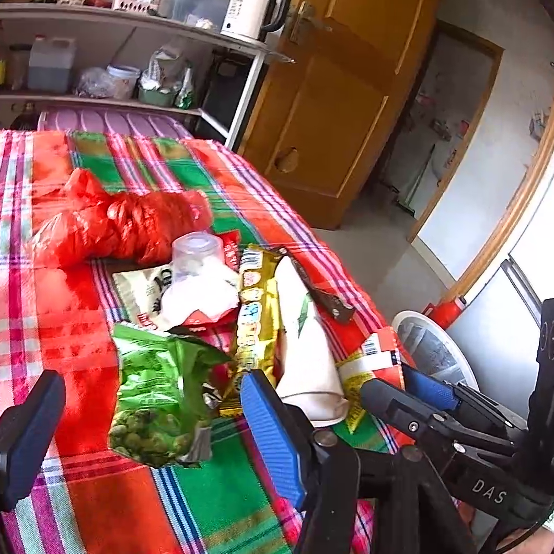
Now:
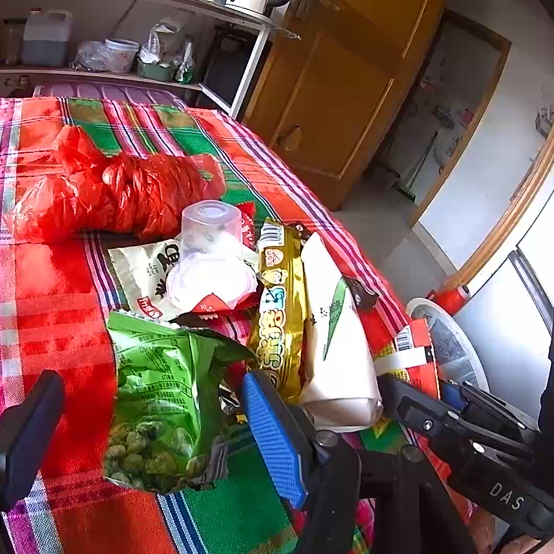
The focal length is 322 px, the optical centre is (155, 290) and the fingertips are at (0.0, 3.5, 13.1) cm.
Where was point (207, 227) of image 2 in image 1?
[194, 255]
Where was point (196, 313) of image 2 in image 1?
[186, 326]
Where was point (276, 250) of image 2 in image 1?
[254, 272]
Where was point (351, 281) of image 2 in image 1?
[327, 297]
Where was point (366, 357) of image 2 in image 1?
[328, 359]
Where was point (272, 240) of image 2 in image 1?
[251, 264]
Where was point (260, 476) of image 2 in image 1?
[241, 461]
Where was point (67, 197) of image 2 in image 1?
[79, 230]
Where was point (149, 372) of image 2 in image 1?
[146, 371]
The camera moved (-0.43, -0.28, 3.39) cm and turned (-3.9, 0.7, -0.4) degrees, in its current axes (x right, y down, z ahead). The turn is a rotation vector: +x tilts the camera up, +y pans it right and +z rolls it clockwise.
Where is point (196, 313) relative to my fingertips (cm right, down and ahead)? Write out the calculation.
In image 1: (186, 326)
Lens distortion: small
Corrected for the turn = (186, 326) rotated by (3.9, -0.7, 0.4) degrees = (182, 304)
Shift in x = 182 - 196 = -14 px
Pixels from centre = 182 - 155 = 27 px
Depth = (focal length · move right - pixels from centre · move ahead) / shift = (322 · (-0.43) - 27 · 3.39) / (-14) = (-138.46 - 91.53) / (-14) = -229.99 / (-14) = 16.4 cm
Right of the camera = (x - centre x) · depth / focal length = (196 - 155) · 16.4 / 322 = 2.1 cm
Down from the camera = (y - centre y) · depth / focal length = (313 - 290) · 16.4 / 322 = 1.2 cm
From the fingertips = (right, down, depth) - fingertips = (2.1, 1.2, 16.4) - (0.0, 3.5, 13.1) = (2.1, -2.3, 3.3) cm
Is that point where the fingertips would close? no
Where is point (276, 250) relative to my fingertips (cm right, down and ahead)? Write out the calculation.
In image 1: (254, 272)
Lens distortion: too large to triangulate
Estimated depth ≈ 16.2 cm
Right of the camera ≈ 6.4 cm
Down from the camera ≈ -2.1 cm
From the fingertips = (right, down, depth) - fingertips = (6.4, -2.1, 16.2) - (0.0, 3.5, 13.1) = (6.4, -5.6, 3.1) cm
Is that point where the fingertips would close? no
